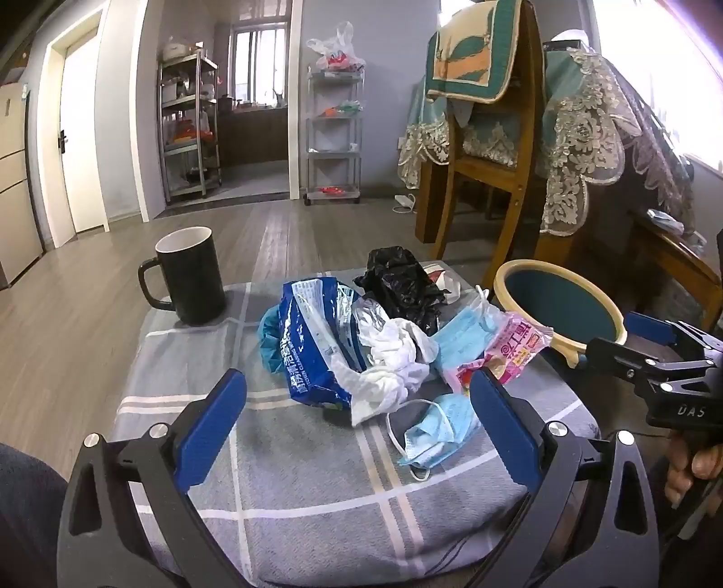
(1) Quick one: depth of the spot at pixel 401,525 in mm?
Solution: Roughly 153 millimetres.
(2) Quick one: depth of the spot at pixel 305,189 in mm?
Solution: Roughly 1688 millimetres.
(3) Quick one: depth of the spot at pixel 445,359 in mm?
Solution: Roughly 276 millimetres.
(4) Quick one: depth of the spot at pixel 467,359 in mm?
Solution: Roughly 264 millimetres.
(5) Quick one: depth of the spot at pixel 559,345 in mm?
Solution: Roughly 278 millimetres.
